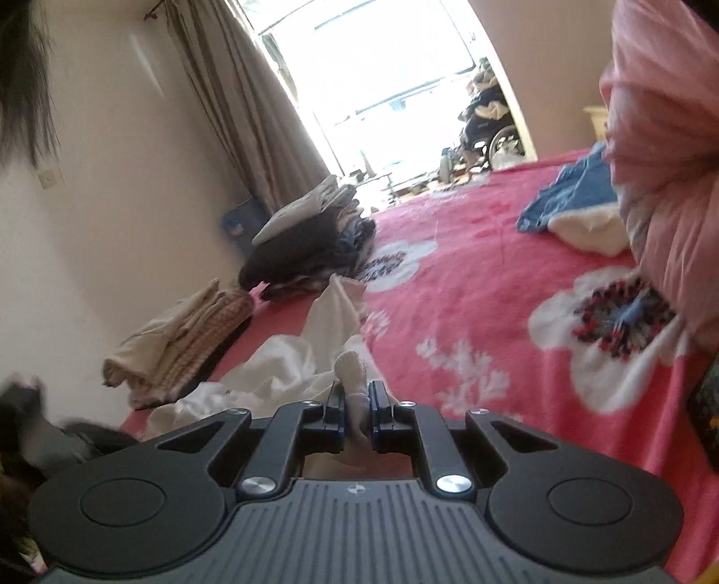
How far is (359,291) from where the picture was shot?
0.635 m

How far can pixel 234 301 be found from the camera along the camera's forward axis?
712mm

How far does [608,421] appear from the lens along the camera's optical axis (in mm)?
200

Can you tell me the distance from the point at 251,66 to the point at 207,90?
380mm

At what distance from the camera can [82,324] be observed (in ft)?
3.532

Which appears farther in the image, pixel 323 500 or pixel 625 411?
pixel 625 411

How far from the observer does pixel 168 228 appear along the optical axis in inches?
64.01

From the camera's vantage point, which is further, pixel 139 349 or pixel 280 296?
pixel 280 296

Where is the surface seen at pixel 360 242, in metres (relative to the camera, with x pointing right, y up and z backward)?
(0.001, 0.139, -0.732)

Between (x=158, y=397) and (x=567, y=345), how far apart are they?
0.661 m

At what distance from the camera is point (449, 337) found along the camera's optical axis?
0.398m

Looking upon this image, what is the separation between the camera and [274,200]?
221.5 cm

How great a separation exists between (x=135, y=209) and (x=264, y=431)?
1867mm

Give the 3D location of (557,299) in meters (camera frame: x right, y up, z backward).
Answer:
(0.242, 0.007, -0.359)

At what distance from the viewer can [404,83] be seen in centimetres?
259.2

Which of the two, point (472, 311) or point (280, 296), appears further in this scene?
point (280, 296)

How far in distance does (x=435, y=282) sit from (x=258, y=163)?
6.533 ft

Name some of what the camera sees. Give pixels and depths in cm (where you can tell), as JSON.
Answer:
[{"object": "cream garment", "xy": [287, 373]}, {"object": "red bedspread", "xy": [494, 314], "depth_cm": 39.7}]
